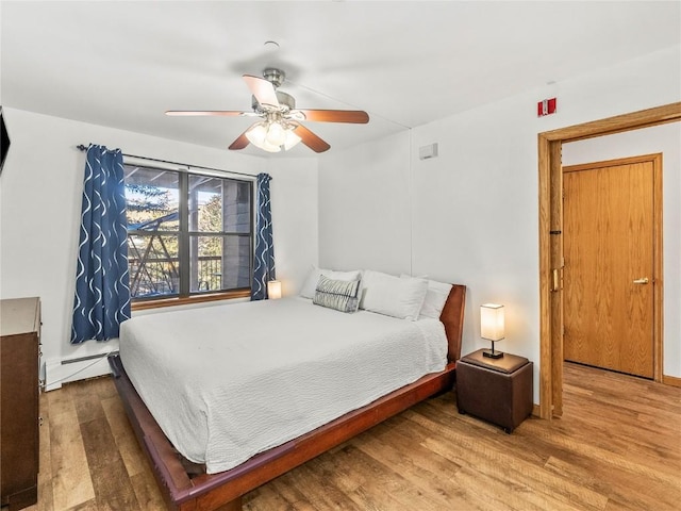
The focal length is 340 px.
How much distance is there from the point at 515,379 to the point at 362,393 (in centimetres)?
111

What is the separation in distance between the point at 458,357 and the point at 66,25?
11.7 ft

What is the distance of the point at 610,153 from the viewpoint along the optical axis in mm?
3545

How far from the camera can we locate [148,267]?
3957 mm

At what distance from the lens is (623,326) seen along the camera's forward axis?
3482 millimetres

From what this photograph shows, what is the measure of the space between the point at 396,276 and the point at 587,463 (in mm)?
2102

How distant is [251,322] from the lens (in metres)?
2.85

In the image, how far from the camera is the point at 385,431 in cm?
246

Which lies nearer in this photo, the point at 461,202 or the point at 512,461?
the point at 512,461

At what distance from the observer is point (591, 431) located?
242 centimetres

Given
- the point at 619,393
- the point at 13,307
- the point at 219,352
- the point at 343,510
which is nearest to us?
the point at 343,510

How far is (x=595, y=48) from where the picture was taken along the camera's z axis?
2109 millimetres

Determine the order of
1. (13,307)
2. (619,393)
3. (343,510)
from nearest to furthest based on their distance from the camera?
(343,510) → (13,307) → (619,393)

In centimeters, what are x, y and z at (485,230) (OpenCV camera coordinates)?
(128, -22, 300)

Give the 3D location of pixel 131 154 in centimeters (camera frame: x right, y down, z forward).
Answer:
(-221, -106, 361)

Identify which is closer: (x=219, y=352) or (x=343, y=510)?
(x=343, y=510)

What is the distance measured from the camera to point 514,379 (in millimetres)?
2402

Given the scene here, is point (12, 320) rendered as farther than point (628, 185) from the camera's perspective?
No

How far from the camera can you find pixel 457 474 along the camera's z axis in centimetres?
200

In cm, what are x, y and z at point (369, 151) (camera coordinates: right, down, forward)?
(35, -123, 406)

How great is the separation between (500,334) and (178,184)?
3808 millimetres

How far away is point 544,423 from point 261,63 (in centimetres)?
327

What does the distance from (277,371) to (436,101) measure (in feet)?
8.18
